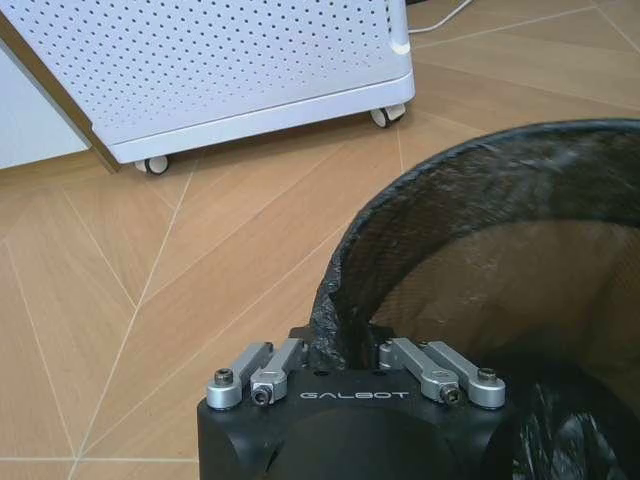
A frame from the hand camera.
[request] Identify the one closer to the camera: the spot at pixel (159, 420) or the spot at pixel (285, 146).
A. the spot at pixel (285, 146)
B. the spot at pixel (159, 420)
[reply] B
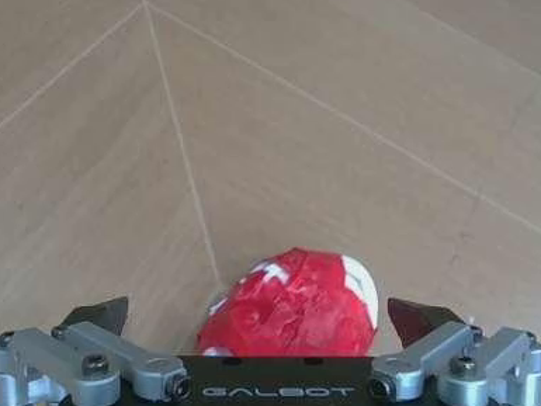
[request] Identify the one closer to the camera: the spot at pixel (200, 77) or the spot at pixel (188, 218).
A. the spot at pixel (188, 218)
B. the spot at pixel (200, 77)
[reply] A
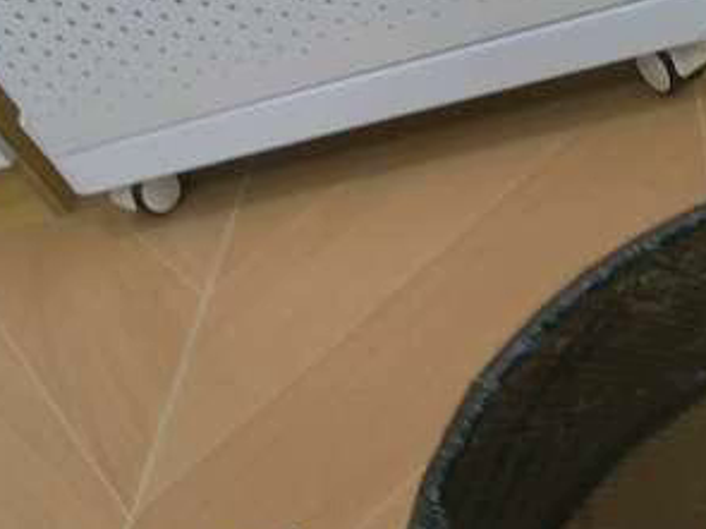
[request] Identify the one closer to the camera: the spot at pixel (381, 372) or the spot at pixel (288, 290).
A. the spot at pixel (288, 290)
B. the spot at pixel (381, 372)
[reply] B
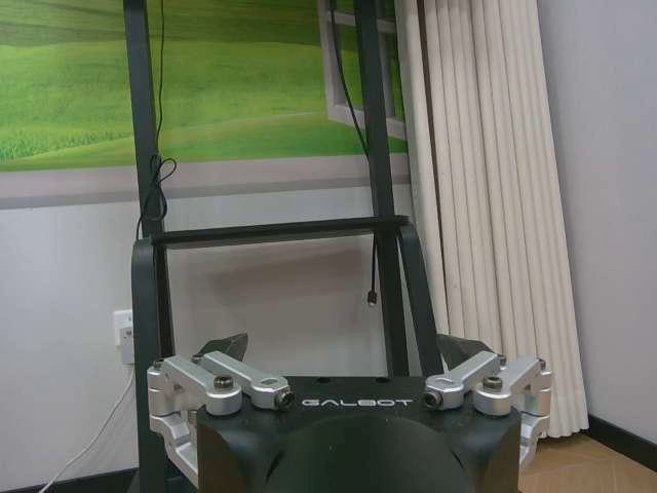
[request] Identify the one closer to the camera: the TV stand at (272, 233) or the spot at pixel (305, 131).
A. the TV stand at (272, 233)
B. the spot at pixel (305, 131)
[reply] A
